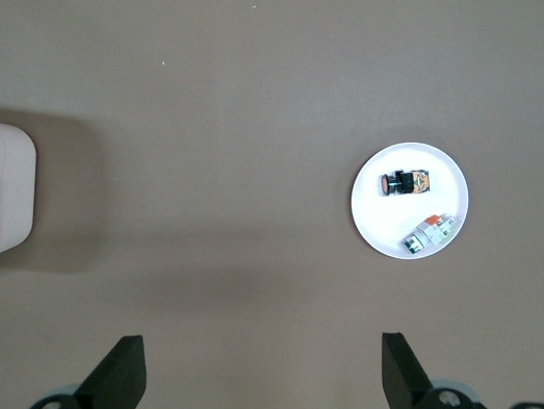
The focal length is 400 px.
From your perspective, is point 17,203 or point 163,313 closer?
point 17,203

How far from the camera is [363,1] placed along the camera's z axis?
610 mm

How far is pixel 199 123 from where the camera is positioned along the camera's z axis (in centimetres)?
64.6

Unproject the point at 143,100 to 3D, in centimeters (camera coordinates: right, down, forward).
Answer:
(-20.6, -16.6, 64.7)

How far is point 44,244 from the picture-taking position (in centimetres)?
68.1

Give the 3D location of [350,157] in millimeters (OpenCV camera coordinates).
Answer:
(125, -75, 638)

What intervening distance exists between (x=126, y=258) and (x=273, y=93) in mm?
362

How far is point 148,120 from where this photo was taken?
2.132 ft

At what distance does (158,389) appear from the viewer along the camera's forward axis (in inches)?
27.52

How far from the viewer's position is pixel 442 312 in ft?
2.15

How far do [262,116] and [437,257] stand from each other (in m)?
0.36

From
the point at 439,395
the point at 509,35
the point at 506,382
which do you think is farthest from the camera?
the point at 506,382

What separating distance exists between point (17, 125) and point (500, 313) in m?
0.85

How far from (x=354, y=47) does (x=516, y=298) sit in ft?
1.60

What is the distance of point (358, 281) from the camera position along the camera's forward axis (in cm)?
65.9

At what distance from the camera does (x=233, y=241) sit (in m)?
0.66

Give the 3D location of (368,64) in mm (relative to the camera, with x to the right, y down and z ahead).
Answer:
(152, -221, 620)

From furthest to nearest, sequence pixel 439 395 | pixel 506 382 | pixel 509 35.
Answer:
1. pixel 506 382
2. pixel 509 35
3. pixel 439 395

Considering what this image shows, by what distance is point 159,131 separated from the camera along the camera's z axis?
25.62 inches

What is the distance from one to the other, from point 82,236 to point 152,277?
13.3cm

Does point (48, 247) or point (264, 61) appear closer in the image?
point (264, 61)

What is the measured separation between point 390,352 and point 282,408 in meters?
0.63
